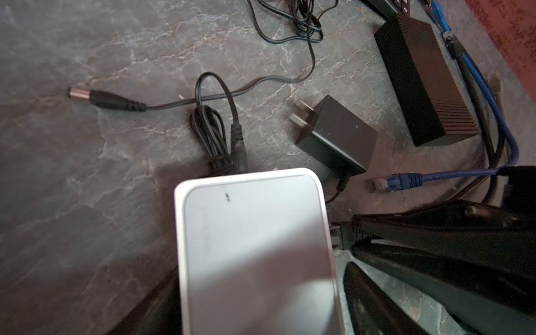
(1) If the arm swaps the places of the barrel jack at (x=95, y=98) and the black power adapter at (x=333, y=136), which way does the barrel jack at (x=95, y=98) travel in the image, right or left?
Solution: right
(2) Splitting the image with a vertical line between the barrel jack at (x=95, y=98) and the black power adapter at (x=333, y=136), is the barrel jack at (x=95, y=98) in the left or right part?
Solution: left
